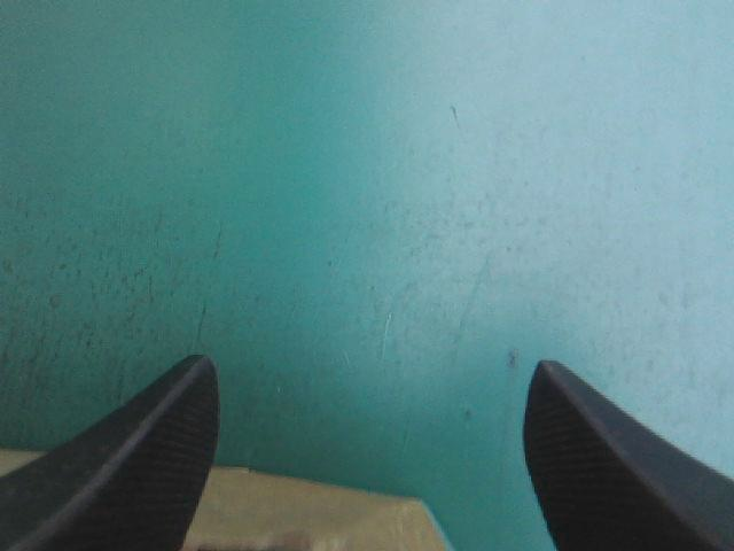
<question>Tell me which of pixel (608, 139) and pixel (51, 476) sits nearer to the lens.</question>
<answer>pixel (51, 476)</answer>
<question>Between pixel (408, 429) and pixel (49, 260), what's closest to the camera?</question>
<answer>pixel (408, 429)</answer>
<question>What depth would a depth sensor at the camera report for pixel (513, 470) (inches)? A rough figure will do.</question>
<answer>about 12 in</answer>
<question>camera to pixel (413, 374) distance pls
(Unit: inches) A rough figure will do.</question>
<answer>about 13 in</answer>
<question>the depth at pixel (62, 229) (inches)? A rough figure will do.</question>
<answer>about 16 in</answer>
